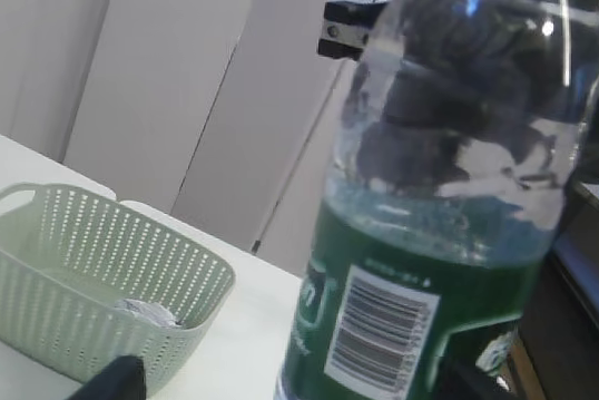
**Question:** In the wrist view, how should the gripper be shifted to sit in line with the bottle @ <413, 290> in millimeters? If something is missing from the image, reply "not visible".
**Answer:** right 28 and up 20

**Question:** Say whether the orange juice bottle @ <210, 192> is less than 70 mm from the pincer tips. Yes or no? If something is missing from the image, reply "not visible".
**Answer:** not visible

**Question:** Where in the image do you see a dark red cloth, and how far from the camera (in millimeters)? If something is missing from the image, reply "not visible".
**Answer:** not visible

